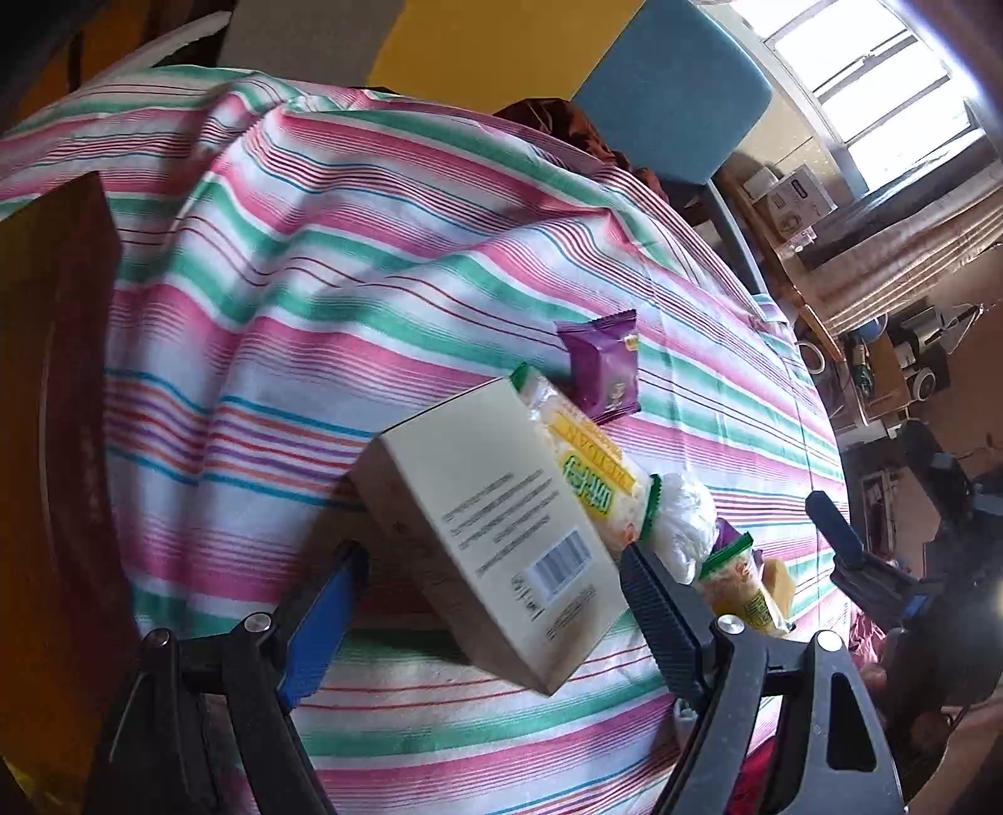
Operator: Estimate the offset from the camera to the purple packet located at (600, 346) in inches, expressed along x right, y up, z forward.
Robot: (2.2, 1.8, 7.4)
